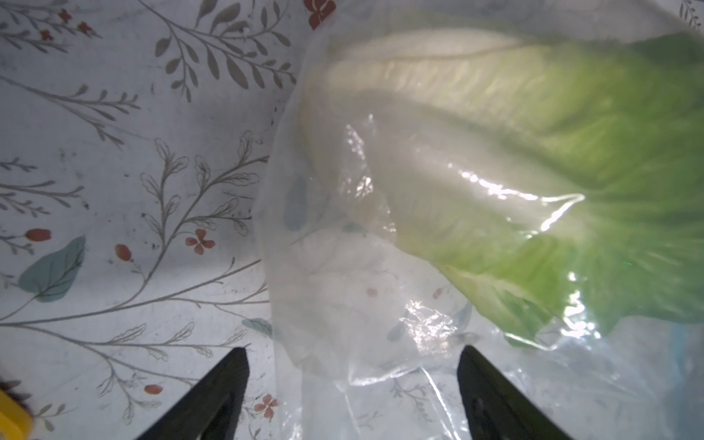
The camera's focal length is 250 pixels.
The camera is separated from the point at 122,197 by eleven centimetres.
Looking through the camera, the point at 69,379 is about twelve centimetres away.
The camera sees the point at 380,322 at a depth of sixteen centimetres.
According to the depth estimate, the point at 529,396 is twenty-one centimetres from the camera.
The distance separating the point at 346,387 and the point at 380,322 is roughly five centimetres.
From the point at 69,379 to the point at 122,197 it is nine centimetres.
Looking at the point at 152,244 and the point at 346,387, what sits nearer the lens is the point at 152,244.
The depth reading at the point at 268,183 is thirteen centimetres.
